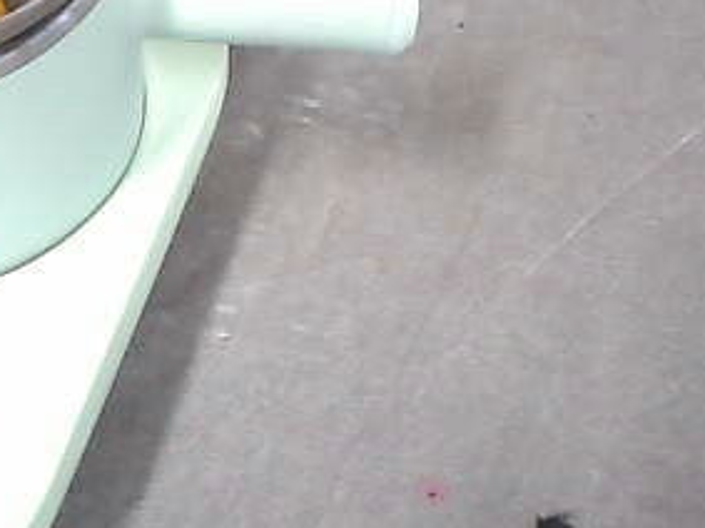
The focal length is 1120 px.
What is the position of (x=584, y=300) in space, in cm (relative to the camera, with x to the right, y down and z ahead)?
(8.3, 1.3, 41.9)

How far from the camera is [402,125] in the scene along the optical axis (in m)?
0.46

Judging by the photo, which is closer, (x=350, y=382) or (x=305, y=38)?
(x=305, y=38)

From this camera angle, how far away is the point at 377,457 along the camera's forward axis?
1.227 ft

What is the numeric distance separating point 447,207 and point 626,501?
128mm

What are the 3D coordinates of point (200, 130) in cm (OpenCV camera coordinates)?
(-5.1, -4.5, 37.9)

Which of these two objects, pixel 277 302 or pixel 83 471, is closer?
pixel 83 471

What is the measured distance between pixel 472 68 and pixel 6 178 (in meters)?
0.24

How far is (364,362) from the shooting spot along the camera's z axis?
39.4 centimetres

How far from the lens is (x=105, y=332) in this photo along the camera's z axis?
32.7 cm

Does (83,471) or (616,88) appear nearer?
(83,471)

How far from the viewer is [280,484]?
0.36m

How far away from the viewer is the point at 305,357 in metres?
0.39

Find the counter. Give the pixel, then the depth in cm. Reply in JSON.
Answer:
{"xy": [703, 173], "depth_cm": 46.0}

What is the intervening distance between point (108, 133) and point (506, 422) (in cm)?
16.4

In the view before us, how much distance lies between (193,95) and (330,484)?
140mm

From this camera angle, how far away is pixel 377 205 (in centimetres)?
43.6

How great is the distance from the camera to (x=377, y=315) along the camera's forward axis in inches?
16.00
